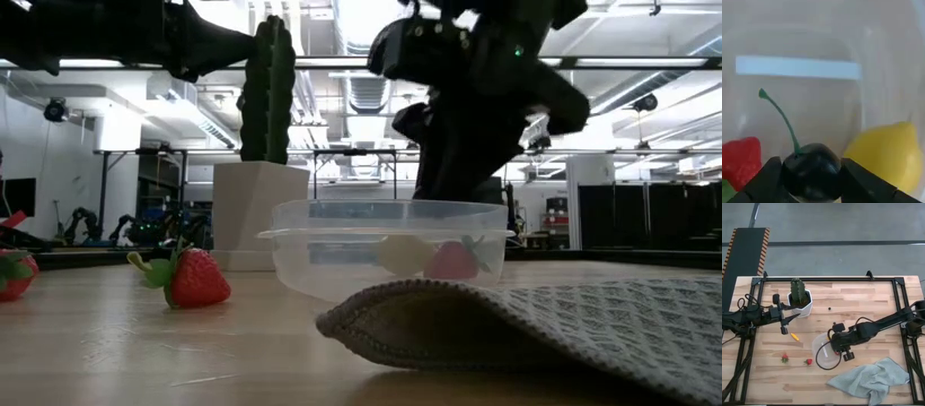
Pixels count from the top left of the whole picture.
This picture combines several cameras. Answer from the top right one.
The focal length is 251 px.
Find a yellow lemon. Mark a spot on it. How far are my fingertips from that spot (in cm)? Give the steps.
Where the fingertips would meet: pixel (817, 169), depth ≈ 10.9 cm
Yellow lemon: pixel (887, 162), depth ≈ 13.2 cm
Ahead = object depth - fingertip depth = 13.2 - 10.9 = 2.3 cm
Right of the fingertips ≈ 3.9 cm
Down from the fingertips ≈ 0.0 cm
Distance = √(ahead² + right² + down²) = √(2.3² + 3.9² + 0.0²) = 4.5 cm
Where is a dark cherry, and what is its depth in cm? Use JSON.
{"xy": [810, 173], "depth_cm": 9.3}
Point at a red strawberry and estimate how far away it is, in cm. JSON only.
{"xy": [733, 162], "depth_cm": 12.3}
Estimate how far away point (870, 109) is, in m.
0.180
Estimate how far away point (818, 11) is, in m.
0.175
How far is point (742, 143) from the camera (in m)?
0.133
